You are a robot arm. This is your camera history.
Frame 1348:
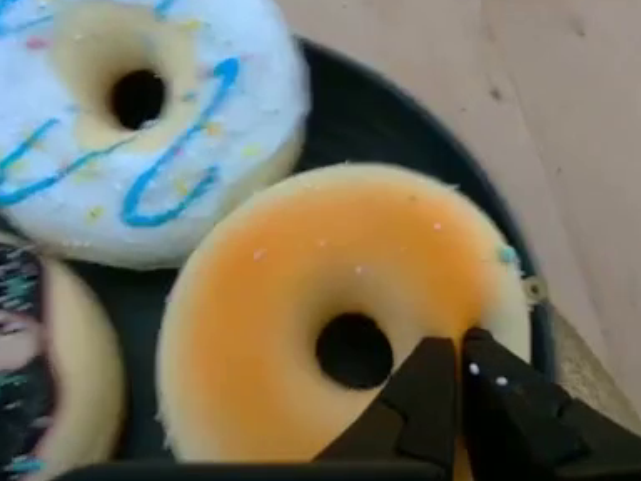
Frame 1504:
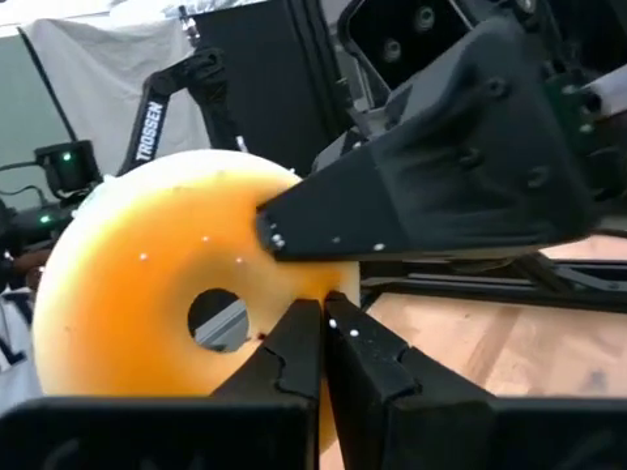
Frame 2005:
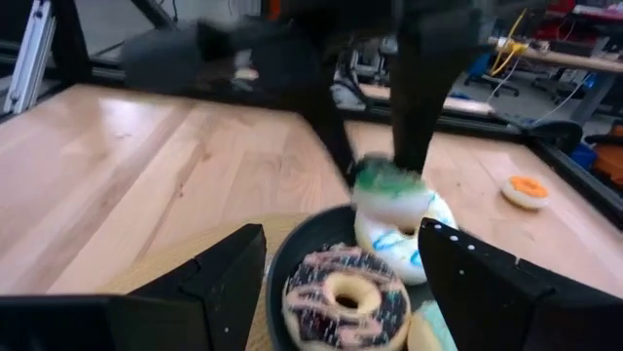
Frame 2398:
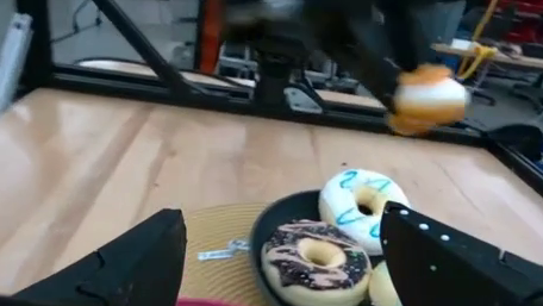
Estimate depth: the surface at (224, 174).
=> 44.1 cm
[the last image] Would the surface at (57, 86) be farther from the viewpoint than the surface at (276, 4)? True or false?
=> True
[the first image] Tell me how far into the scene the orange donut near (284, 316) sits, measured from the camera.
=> 11.6 cm
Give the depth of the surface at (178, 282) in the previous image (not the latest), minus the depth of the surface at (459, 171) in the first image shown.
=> -8.2 cm
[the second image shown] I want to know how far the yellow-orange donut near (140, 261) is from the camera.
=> 10.1 cm
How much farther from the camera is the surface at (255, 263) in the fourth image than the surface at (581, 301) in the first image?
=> 12.7 cm
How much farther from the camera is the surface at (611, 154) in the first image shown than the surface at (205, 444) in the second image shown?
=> 14.4 cm
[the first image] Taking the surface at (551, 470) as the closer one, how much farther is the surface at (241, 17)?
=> 8.2 cm
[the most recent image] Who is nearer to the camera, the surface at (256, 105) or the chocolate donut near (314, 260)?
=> The chocolate donut near (314, 260)
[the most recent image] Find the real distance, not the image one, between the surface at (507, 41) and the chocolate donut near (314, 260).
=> 250.4 cm
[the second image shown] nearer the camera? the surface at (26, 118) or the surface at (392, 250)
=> The surface at (392, 250)
